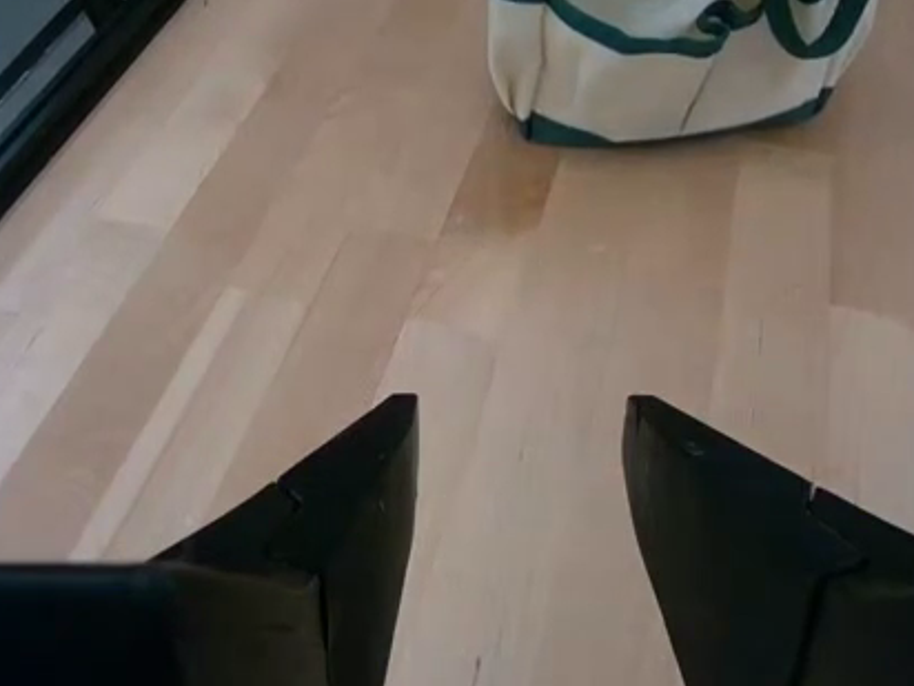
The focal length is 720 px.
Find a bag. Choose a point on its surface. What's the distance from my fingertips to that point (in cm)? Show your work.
Where the fingertips would meet: pixel (518, 426), depth ≈ 11.0 cm
Bag: pixel (684, 1), depth ≈ 30.8 cm
Ahead = object depth − fingertip depth = 30.8 − 11.0 = 19.8 cm
Right of the fingertips ≈ 9.0 cm
Down from the fingertips ≈ -14.8 cm
Total distance = √(ahead² + right² + down²) = √(19.8² + 9.0² + (-14.8)²) = 26.3 cm
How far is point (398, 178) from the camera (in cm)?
39.3
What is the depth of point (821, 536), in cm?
6.4
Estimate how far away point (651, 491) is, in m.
0.093
